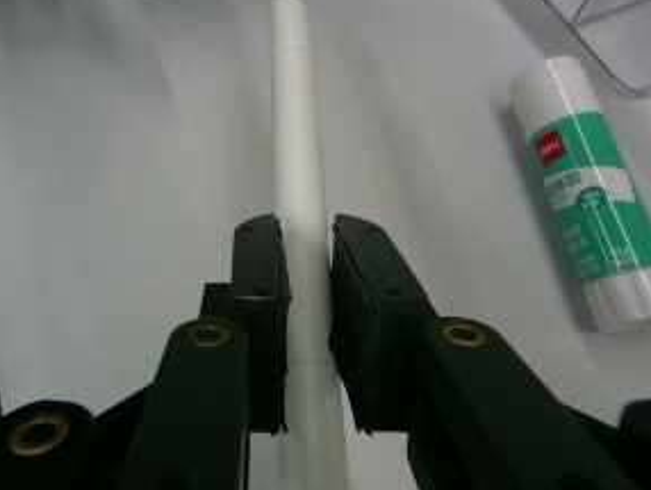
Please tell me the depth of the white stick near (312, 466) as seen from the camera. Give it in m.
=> 0.074 meters
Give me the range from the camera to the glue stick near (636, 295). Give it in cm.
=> 14.7 centimeters
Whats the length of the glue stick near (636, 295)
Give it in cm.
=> 9.6 centimeters
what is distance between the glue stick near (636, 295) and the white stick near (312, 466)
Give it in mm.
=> 129 millimeters
